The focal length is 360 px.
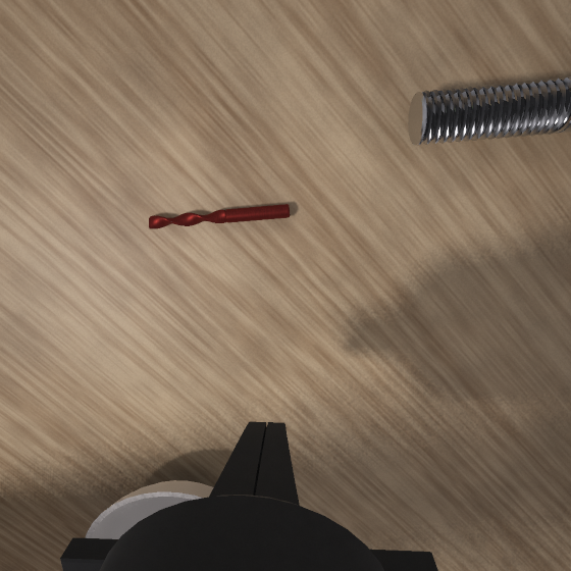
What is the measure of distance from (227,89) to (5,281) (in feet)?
0.50

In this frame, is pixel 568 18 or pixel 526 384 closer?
pixel 568 18

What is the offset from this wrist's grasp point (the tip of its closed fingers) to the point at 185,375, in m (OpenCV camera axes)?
(-0.050, -0.005, 0.061)

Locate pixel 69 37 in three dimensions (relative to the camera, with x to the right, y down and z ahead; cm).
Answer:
(-9.5, -10.9, 15.9)

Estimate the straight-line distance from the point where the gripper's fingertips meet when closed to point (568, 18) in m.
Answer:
0.21

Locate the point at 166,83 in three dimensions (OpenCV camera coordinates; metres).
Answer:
(-0.054, -0.091, 0.163)

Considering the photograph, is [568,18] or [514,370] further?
[514,370]

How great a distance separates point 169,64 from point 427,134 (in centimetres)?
11.6

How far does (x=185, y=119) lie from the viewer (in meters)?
0.17

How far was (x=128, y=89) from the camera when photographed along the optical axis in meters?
0.16

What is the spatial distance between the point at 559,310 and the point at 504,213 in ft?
0.20

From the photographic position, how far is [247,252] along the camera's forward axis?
0.18m

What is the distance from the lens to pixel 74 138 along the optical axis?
0.559 ft

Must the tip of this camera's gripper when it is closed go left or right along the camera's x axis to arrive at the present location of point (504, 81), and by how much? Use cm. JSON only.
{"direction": "right", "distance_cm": 10.4}

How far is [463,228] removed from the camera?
0.18 metres

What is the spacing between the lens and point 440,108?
5.24 inches

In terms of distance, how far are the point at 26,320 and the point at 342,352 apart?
17.4cm

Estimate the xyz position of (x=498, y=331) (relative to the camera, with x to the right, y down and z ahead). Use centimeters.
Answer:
(11.3, 2.5, 19.2)

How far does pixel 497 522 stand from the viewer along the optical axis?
229mm

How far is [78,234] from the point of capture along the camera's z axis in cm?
18.3

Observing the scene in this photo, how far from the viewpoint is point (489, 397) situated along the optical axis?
0.667 feet

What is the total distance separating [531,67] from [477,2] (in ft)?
0.12

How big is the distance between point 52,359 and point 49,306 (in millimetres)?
32
